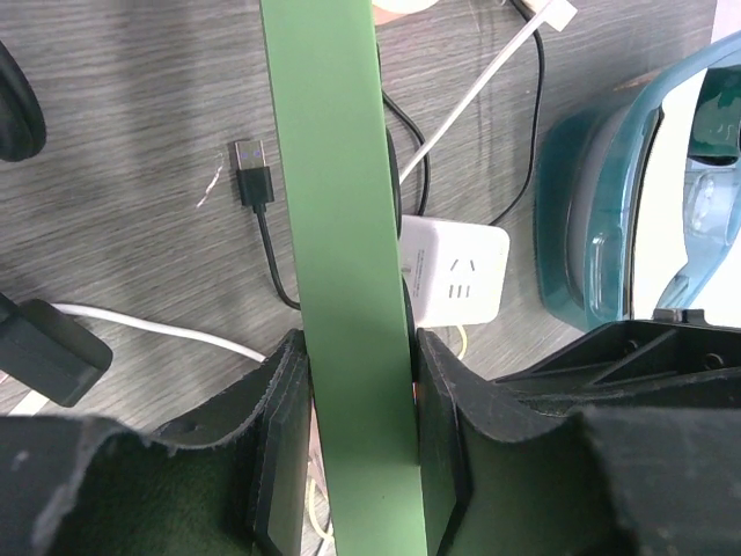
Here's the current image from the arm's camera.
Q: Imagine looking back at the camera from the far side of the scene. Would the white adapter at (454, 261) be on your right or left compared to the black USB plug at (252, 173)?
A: left
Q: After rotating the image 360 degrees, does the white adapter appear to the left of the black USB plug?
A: no
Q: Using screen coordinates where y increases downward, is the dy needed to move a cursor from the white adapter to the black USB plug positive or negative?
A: negative
